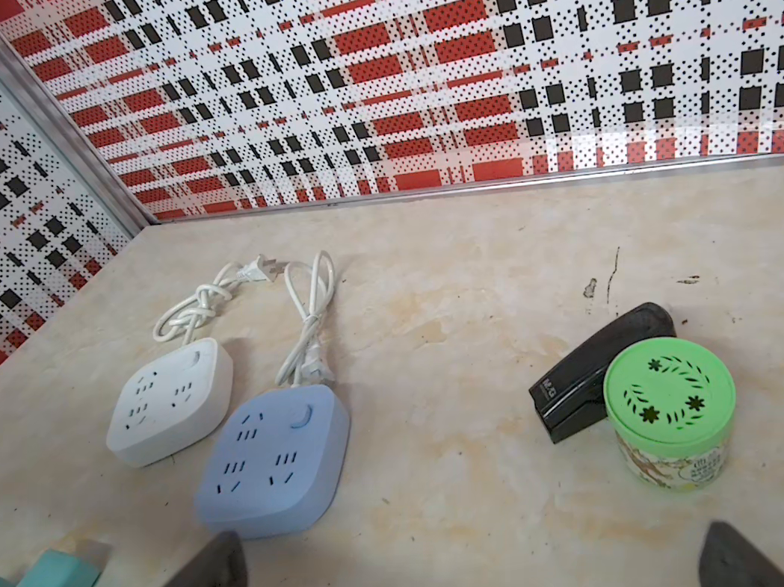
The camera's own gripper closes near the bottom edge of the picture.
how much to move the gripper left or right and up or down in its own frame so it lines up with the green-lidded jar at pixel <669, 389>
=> right 115 mm and down 91 mm
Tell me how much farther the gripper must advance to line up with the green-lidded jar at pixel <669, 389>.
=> 159 mm
